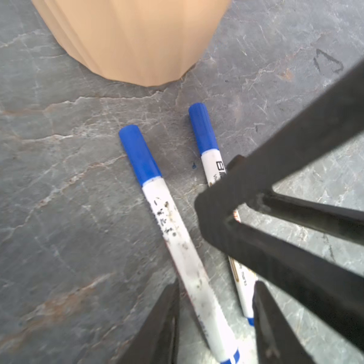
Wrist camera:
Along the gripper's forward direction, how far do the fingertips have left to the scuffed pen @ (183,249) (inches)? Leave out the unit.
0.9
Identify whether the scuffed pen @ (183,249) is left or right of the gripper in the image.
left
